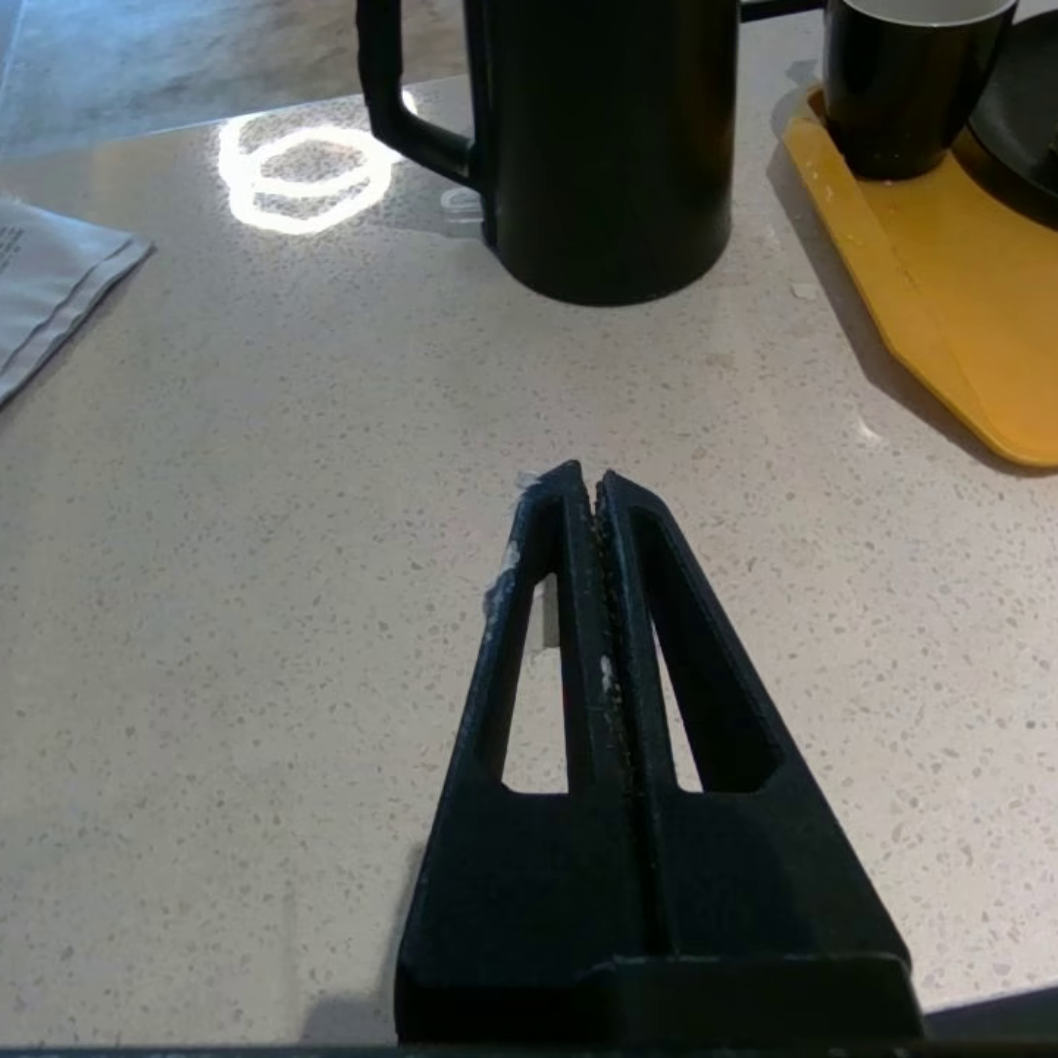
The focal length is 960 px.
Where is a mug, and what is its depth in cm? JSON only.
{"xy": [908, 46], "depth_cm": 47.0}
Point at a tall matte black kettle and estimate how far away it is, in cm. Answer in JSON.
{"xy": [601, 75], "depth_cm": 41.9}
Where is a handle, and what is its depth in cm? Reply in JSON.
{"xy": [425, 141], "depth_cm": 51.0}
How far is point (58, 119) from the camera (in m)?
2.236
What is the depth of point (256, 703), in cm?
41.4
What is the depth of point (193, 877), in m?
0.376
